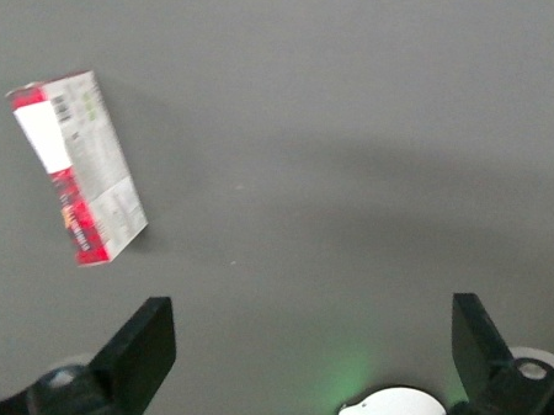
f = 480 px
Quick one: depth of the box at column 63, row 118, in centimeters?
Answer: Roughly 52.1 centimeters from the viewpoint.
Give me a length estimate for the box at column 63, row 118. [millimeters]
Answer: close to 212 millimeters
